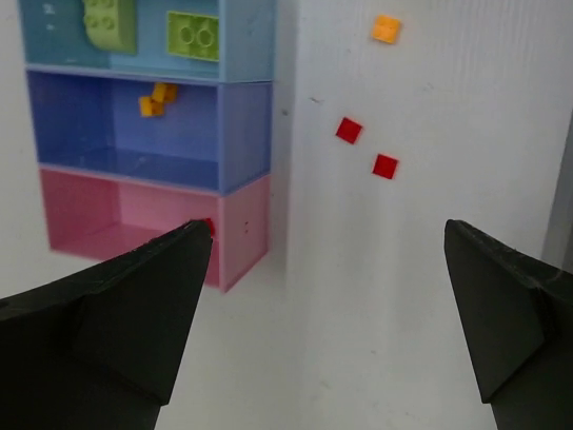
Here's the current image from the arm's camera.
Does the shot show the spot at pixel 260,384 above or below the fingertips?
below
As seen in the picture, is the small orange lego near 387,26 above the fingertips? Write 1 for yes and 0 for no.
1
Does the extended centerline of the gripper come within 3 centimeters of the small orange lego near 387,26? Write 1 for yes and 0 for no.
0
